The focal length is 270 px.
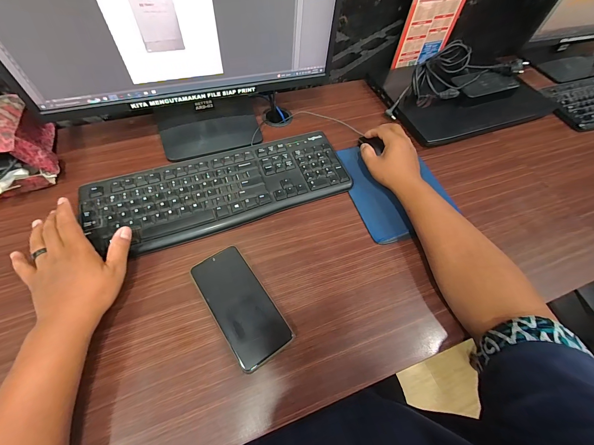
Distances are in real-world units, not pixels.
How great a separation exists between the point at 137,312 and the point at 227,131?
0.355 m

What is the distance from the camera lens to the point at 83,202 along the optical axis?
0.424 meters

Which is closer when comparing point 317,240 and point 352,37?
point 317,240

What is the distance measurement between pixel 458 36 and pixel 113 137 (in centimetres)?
86.2

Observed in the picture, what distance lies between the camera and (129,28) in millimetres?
374

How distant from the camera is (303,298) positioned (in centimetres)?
38.8

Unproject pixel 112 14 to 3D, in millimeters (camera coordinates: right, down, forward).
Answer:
(-243, -275, 356)

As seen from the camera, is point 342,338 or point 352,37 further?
point 352,37

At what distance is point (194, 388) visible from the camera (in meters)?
0.326

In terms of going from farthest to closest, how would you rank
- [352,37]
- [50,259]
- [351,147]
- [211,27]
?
[352,37] > [351,147] > [211,27] > [50,259]

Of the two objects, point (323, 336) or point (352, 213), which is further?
point (352, 213)

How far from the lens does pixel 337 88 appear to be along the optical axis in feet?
2.232

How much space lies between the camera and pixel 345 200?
1.574 ft

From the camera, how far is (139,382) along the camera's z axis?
32.5 cm

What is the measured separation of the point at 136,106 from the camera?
455mm

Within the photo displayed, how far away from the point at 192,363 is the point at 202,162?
0.320 meters

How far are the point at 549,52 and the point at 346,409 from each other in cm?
110.1

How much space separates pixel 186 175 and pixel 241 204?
0.113 metres

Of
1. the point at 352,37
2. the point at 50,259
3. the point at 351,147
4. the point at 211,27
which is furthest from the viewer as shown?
the point at 352,37

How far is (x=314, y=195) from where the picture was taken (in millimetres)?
466

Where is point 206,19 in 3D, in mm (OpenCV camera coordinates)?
(-133, -299, 396)

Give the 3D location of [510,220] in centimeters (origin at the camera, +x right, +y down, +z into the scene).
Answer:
(38.8, -0.3, 48.9)

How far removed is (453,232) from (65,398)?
0.498m
